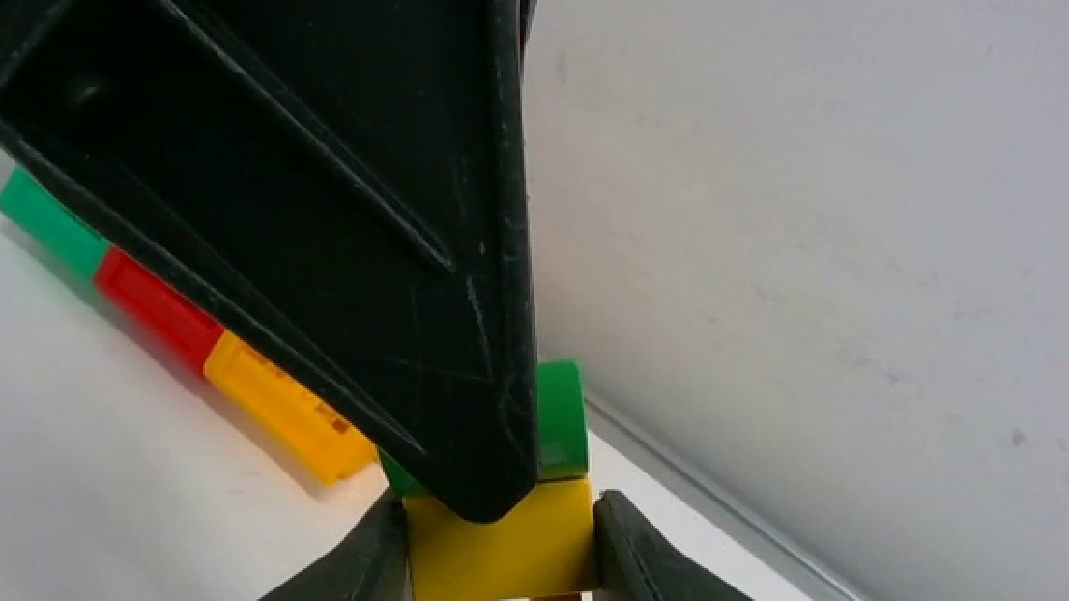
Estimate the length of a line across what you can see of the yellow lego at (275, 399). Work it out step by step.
Real size ≈ 12.2 cm
Endpoints: (214, 344), (355, 470)
Size in the image = √((355 − 214)² + (470 − 344)²) = 189 px
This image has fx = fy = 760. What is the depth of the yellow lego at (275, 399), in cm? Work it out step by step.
Distance from the camera = focal length × real size / size in the image = 760 × 12.2 / 189 = 49.1 cm
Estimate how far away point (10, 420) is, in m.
0.458
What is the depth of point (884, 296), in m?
0.456
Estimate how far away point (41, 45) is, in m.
0.078
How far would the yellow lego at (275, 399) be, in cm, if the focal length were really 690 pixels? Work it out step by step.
Distance from the camera = focal length × real size / size in the image = 690 × 12.2 / 189 = 44.5 cm
